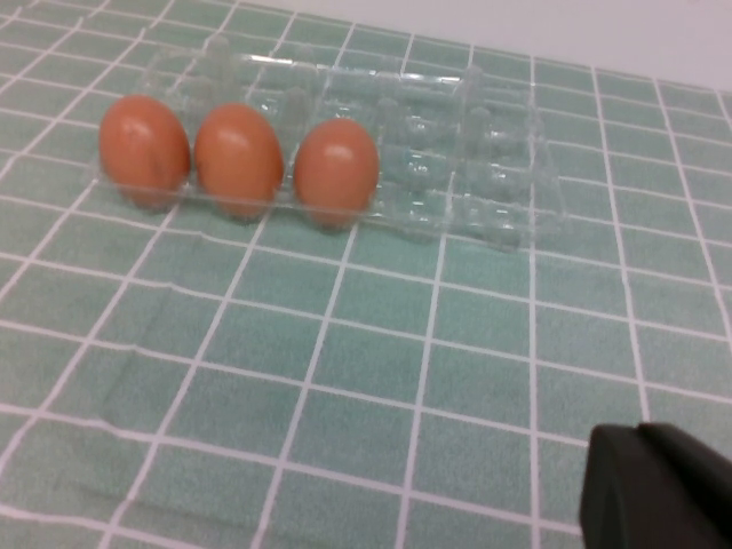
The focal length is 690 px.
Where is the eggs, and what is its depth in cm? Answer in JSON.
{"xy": [144, 148], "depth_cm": 32.0}
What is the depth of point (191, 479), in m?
0.253
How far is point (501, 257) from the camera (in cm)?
36.3
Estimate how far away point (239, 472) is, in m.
0.257
